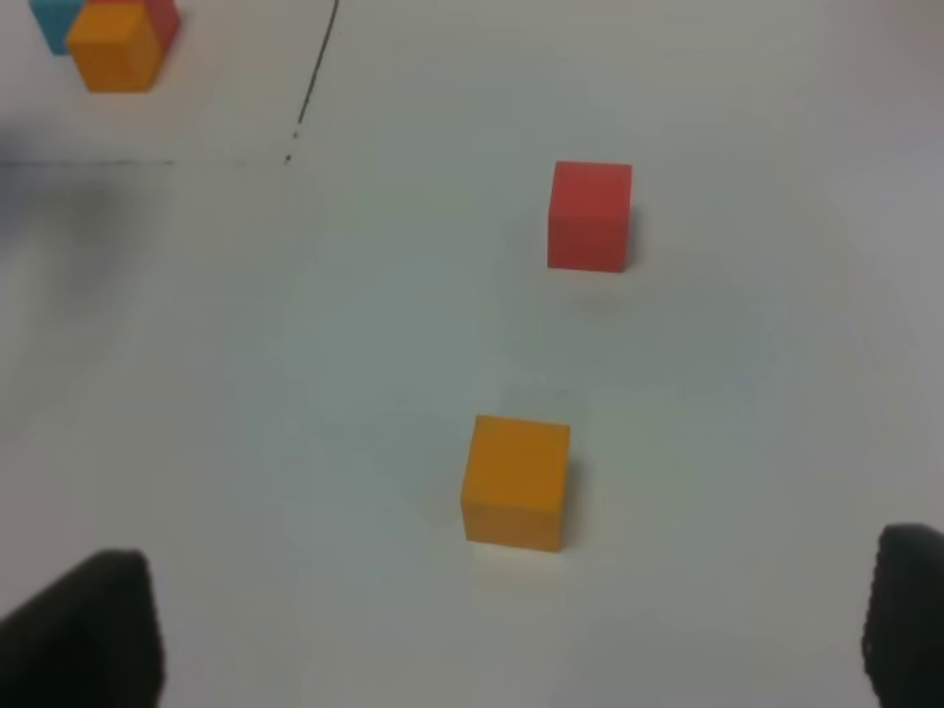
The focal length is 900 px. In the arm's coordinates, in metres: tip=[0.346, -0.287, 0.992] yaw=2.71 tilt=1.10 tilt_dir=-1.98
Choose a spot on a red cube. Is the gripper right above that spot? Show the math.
Red cube: pixel (590, 217)
Spot straight below the gripper: below the picture
Error right in the picture ≈ 0.058 m
Error up in the picture ≈ 0.284 m
Picture right, in the arm's axes = (cos(yaw), sin(yaw)) = (cos(2.71), sin(2.71)) = (-0.908, 0.418)
Picture up, in the arm's axes = (-sin(yaw), cos(yaw)) = (-0.418, -0.908)
Move = error right × picture right + error up × picture up = 0.058 × (-0.908, 0.418) + 0.284 × (-0.418, -0.908) = (-0.171, -0.234) m
Target = tip + move = (0.346, -0.287) + (-0.171, -0.234) = (0.175, -0.521) m
Distance to move = √((-0.171)² + (-0.234)²) = 0.290 m
Lined up (within 0.02 m)? 0.290 ≥ 0.02, so no
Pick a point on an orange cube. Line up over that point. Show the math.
Orange cube: pixel (515, 481)
Spot straight below the gripper: below the picture
Error right in the picture ≈ 0.014 m
Error up in the picture ≈ 0.136 m
Picture right, in the arm's axes = (cos(yaw), sin(yaw)) = (cos(2.71), sin(2.71)) = (-0.908, 0.418)
Picture up, in the arm's axes = (-sin(yaw), cos(yaw)) = (-0.418, -0.908)
Move = error right × picture right + error up × picture up = 0.014 × (-0.908, 0.418) + 0.136 × (-0.418, -0.908) = (-0.070, -0.118) m
Target = tip + move = (0.346, -0.287) + (-0.070, -0.118) = (0.276, -0.405) m
Distance to move = √((-0.070)² + (-0.118)²) = 0.137 m
Lined up already (within 0.02 m)? 0.137 ≥ 0.02, so no
